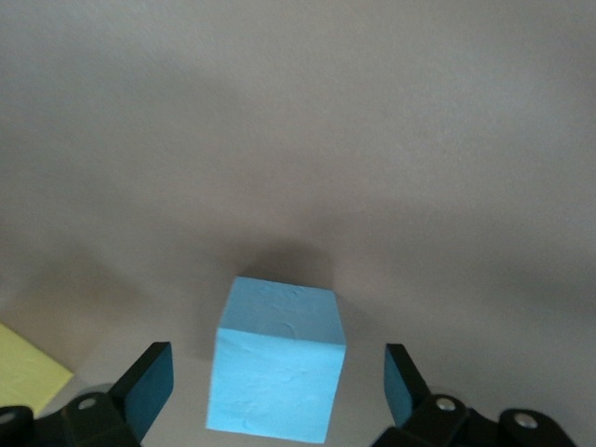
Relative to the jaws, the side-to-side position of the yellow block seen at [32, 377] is 6.1 in to the left.
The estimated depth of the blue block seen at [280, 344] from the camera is 6.5 in.
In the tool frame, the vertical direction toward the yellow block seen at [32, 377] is down.
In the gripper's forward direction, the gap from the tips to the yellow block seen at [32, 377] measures 2.1 in.
